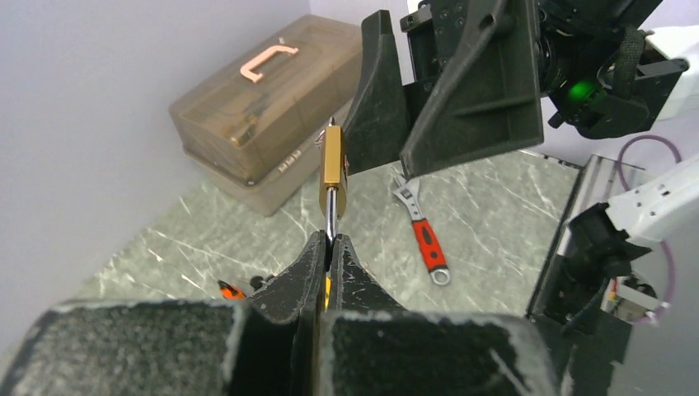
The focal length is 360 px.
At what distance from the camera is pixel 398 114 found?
0.764ft

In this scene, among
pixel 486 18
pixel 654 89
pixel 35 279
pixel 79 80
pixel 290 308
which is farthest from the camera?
pixel 35 279

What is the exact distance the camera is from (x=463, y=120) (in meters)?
0.17

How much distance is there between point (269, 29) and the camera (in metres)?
0.80

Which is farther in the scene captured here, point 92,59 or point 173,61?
point 173,61

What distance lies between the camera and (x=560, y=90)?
10.33 inches

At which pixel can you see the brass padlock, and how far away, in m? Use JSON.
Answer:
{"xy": [334, 165], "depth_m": 0.157}

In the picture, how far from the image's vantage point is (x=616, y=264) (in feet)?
1.53

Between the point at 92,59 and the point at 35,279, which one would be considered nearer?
the point at 92,59

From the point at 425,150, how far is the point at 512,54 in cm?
7.2

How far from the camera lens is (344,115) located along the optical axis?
0.76 metres

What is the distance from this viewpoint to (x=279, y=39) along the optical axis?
2.442 feet

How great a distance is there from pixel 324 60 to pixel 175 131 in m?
0.33

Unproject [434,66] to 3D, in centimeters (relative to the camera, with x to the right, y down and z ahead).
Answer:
(5.8, -9.1, 24.1)

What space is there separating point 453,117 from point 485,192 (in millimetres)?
589

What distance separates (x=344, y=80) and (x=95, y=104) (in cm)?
43.6

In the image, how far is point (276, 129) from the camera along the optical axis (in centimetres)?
62.4

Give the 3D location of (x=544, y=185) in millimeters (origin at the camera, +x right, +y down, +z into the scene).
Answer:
(390, -30, 703)
